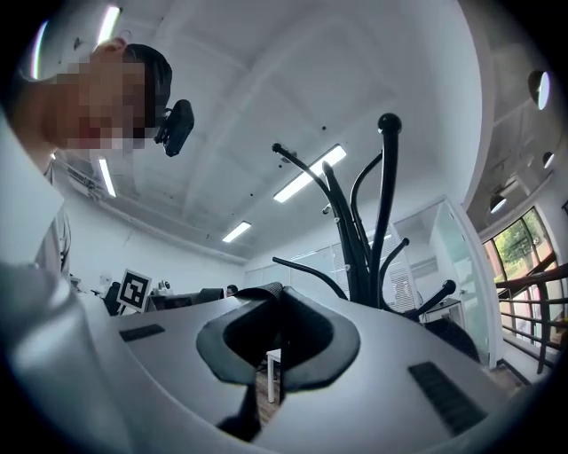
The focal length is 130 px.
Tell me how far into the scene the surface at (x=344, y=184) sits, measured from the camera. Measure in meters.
2.690
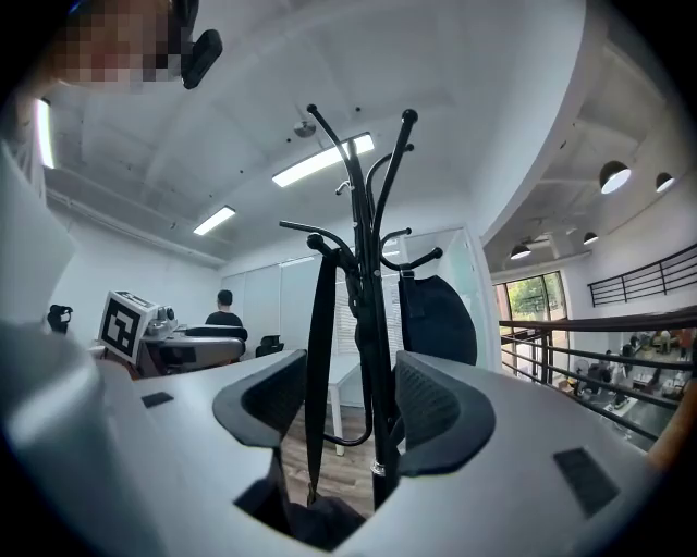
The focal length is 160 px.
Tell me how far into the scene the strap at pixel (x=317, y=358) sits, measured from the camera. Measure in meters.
0.230
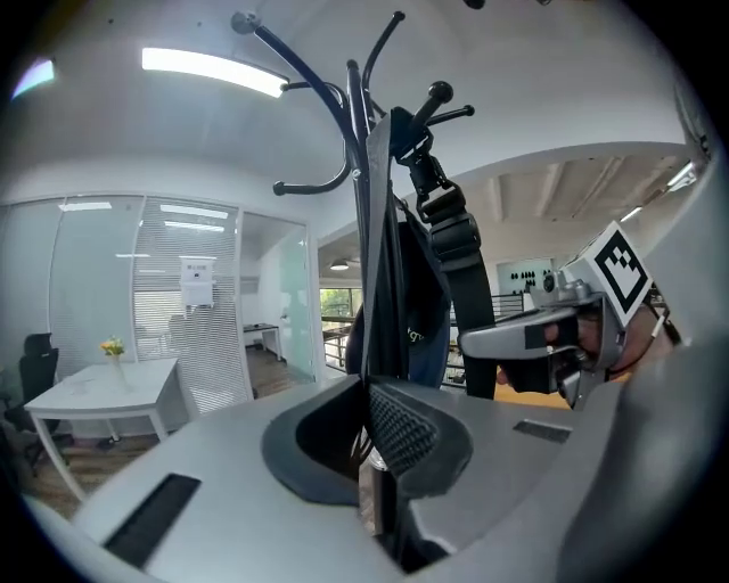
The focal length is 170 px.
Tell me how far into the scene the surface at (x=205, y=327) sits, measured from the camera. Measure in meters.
1.395
